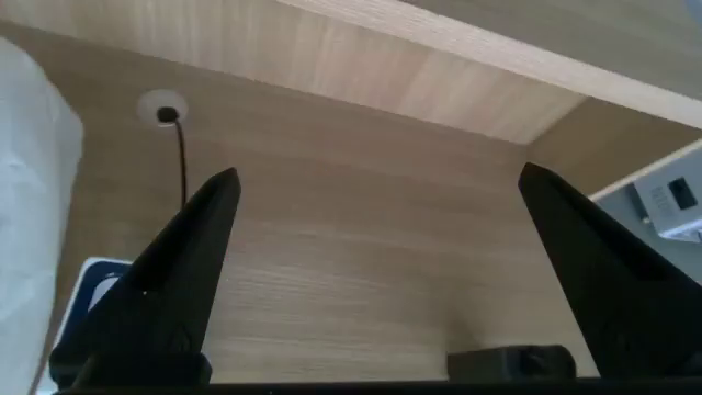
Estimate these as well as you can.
Between the point at [441, 328] and the point at [17, 291], the one lying at greater depth is the point at [441, 328].
Looking at the point at [393, 182] and the point at [626, 27], what sits nearer the lens is the point at [626, 27].
Given the point at [168, 307] and the point at [305, 283], the farther one from the lens is the point at [305, 283].
Along the camera's viewing axis, the point at [274, 267] is 398 mm out.
distance from the point at [168, 307] to the point at [626, 27] is roughly 429 mm
